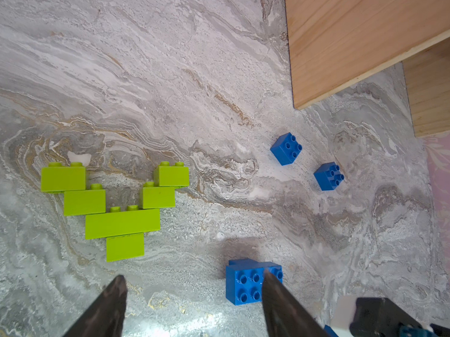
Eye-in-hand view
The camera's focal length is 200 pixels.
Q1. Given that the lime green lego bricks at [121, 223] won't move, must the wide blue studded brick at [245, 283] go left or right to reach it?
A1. left

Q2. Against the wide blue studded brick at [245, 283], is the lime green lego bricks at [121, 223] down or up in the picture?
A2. up

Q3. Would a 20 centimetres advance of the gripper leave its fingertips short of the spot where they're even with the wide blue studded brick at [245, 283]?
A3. no

